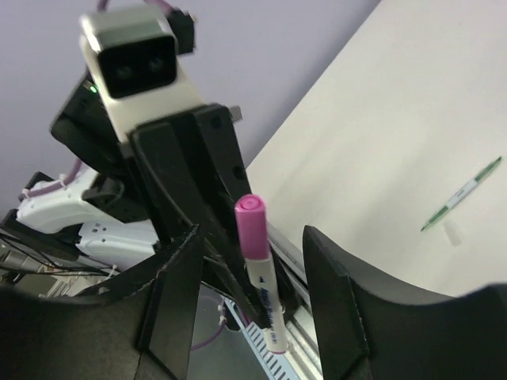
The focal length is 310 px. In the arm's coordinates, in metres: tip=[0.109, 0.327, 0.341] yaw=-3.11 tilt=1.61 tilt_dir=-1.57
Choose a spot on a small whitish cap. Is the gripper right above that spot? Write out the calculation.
Small whitish cap: at (451, 232)
Going straight down, the gripper lands at: (451, 368)
Error right in the picture ≈ 0.061 m
Error up in the picture ≈ 0.148 m
Picture right, in the arm's axes = (cos(yaw), sin(yaw)) = (cos(-3.11), sin(-3.11)) = (-1.000, -0.032)
Picture up, in the arm's axes = (-sin(yaw), cos(yaw)) = (0.032, -1.000)
Move = error right · picture right + error up · picture up = 0.061 · (-1.000, -0.032) + 0.148 · (0.032, -1.000) = (-0.056, -0.150) m
New position = tip + move = (0.109, 0.327) + (-0.056, -0.150) = (0.053, 0.177) m
Length of the move = √((-0.056)² + (-0.150)²) = 0.160 m
Lined up (within 0.02 m)? 0.160 ≥ 0.02, so no
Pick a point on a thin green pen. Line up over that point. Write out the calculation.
Thin green pen: at (461, 195)
Going straight down, the gripper lands at: (451, 368)
Error right in the picture ≈ 0.093 m
Error up in the picture ≈ 0.193 m
Picture right, in the arm's axes = (cos(yaw), sin(yaw)) = (cos(-3.11), sin(-3.11)) = (-1.000, -0.032)
Picture up, in the arm's axes = (-sin(yaw), cos(yaw)) = (0.032, -1.000)
Move = error right · picture right + error up · picture up = 0.093 · (-1.000, -0.032) + 0.193 · (0.032, -1.000) = (-0.087, -0.196) m
New position = tip + move = (0.109, 0.327) + (-0.087, -0.196) = (0.022, 0.131) m
Length of the move = √((-0.087)² + (-0.196)²) = 0.214 m
Lined up to begin with (within 0.02 m)? 0.214 ≥ 0.02, so no
